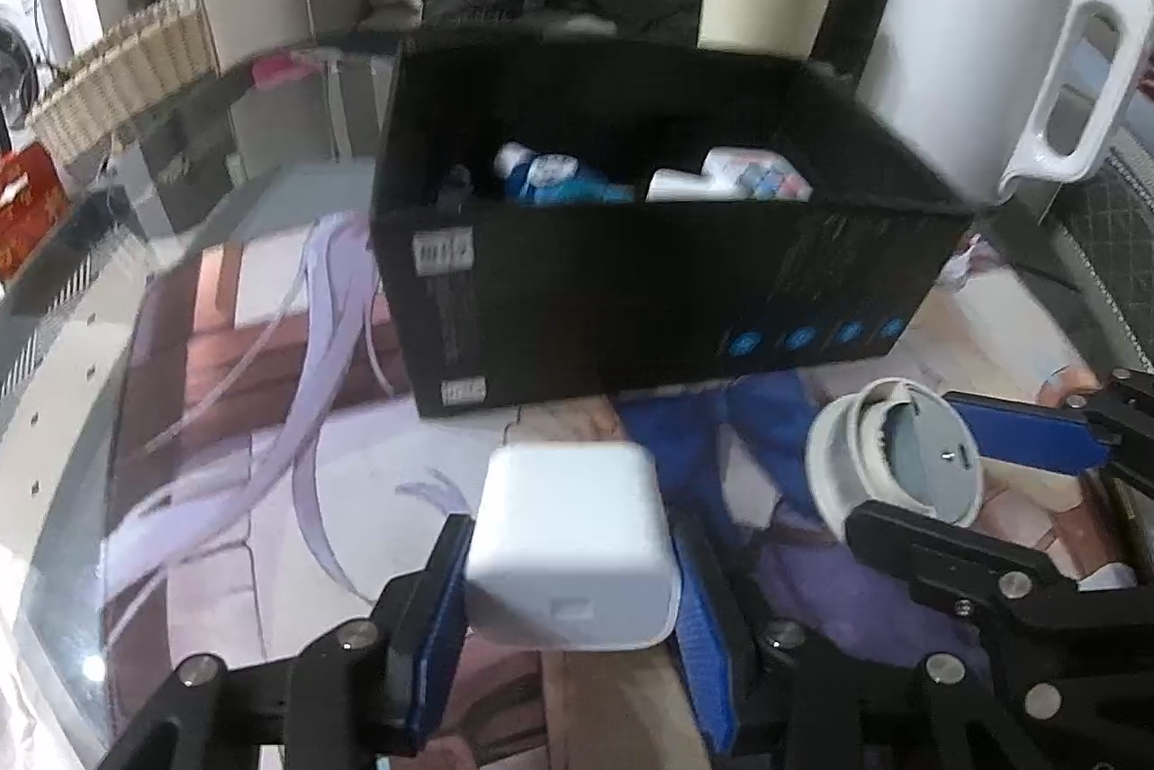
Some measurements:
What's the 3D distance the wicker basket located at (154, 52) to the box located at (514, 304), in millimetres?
approx 992 mm
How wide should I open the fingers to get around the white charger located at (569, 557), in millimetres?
Probably around 39 mm.
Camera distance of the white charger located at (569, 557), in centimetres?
Roughly 9.9 cm from the viewpoint.
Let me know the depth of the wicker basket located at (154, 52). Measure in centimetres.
Approximately 59.7 cm.
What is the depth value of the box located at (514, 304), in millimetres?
132 mm or so.
